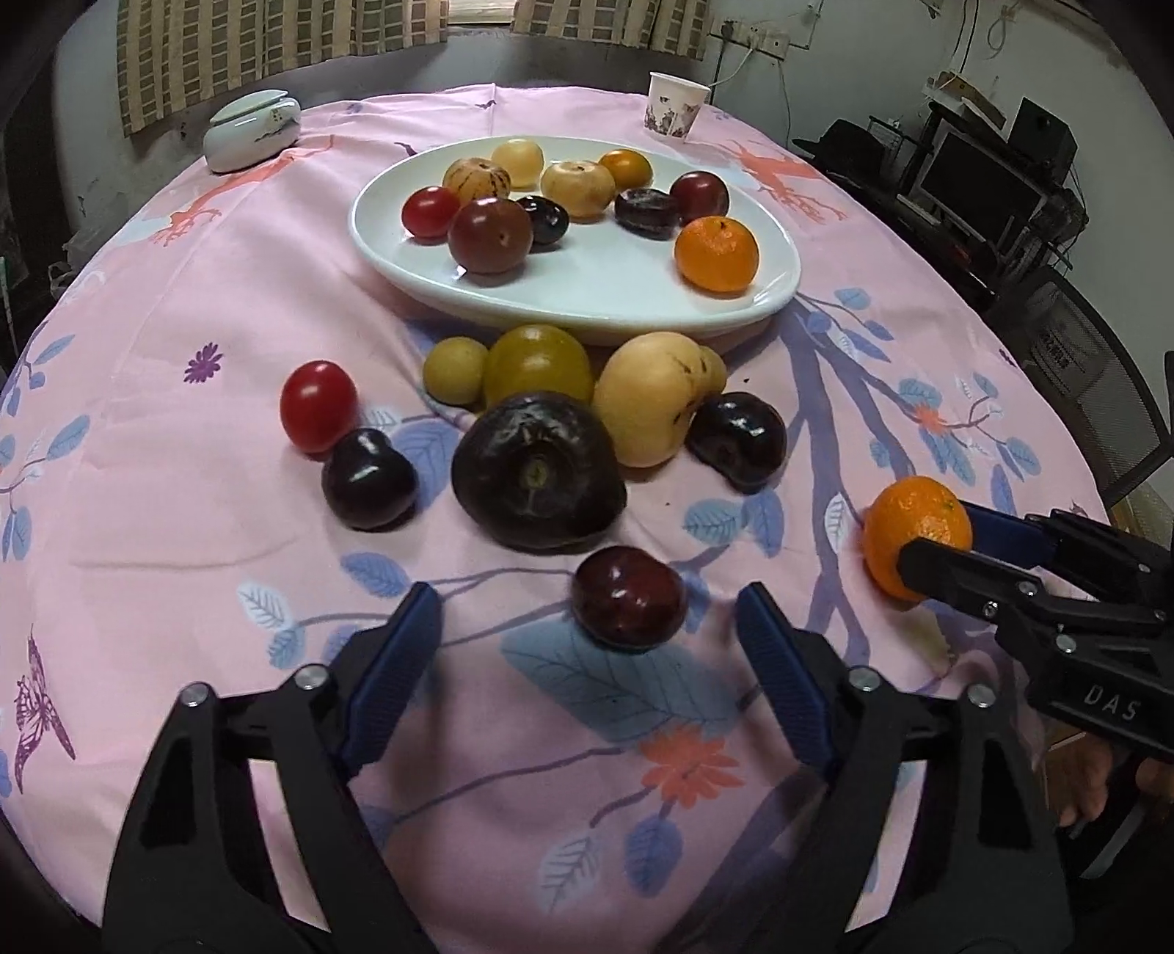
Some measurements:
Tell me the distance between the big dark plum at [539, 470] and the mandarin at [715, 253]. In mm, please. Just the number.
156
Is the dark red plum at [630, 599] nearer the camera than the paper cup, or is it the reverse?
dark red plum
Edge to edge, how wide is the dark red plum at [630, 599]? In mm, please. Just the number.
31
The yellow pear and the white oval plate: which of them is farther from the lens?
white oval plate
